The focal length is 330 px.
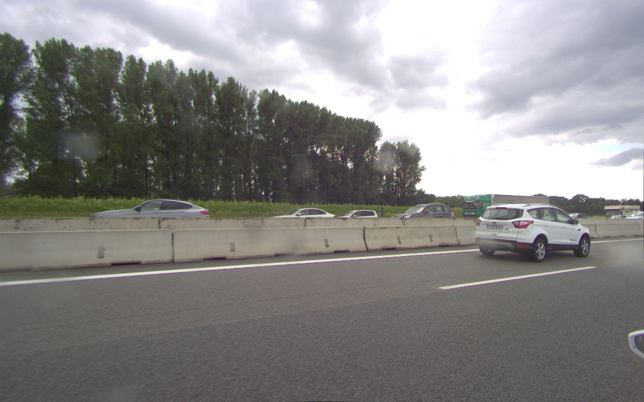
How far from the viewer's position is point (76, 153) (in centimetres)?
7047

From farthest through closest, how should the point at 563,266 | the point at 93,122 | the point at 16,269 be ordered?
the point at 93,122 → the point at 563,266 → the point at 16,269

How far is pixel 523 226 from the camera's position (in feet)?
31.0

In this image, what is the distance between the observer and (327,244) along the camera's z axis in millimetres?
10602

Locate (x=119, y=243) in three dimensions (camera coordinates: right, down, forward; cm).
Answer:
(-490, 91, 789)

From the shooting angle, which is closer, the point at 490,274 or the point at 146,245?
the point at 490,274

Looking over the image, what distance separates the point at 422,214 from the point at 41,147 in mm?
91568

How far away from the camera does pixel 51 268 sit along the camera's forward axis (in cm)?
709

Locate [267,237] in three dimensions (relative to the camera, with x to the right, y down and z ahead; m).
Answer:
(-1.67, 0.96, 9.73)

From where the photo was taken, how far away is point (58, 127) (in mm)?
68991

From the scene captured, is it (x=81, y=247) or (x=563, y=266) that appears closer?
(x=81, y=247)

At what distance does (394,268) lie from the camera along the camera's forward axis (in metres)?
7.54

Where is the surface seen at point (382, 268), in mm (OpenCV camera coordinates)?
(1335, 1445, 7587)

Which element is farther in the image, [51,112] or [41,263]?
[51,112]

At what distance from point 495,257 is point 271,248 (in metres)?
6.11

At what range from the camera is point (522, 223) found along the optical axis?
940cm

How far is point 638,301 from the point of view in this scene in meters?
5.31

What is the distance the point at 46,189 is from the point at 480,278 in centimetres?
8520

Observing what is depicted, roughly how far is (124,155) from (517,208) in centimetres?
8409

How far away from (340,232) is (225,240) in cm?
376

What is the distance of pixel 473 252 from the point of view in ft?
34.7

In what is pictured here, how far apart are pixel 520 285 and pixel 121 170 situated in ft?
290

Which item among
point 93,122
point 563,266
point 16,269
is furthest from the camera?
point 93,122
